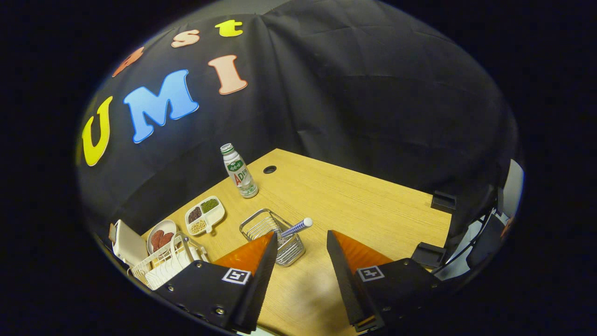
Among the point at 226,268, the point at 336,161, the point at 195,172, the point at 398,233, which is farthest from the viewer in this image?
the point at 336,161

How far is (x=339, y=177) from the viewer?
472mm

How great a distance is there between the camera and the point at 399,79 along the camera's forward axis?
37.5 centimetres

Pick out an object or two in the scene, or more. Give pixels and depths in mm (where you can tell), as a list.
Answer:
- white box (128,243)
- wooden table (354,200): 368 mm
- wire basket (290,251)
- drink bottle (239,172): 408 mm
- blue-and-white striped handle (296,227)
- white dish rack (161,266)

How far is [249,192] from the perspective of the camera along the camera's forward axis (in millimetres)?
457

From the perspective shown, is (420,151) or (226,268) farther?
(420,151)

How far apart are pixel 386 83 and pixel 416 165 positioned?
425 millimetres

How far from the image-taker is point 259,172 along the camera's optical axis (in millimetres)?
625

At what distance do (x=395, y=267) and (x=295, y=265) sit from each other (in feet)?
0.78

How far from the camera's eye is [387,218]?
11.32 inches

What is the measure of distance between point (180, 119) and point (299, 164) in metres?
0.61

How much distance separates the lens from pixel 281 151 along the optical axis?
784 mm

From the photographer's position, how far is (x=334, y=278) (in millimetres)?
200

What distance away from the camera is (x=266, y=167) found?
64.9cm

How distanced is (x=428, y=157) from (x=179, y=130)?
111.0cm

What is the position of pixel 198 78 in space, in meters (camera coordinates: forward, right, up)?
(0.467, -0.516, 0.546)

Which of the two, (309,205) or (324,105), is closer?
(309,205)

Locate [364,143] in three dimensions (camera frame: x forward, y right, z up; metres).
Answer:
(0.709, 0.309, 0.173)
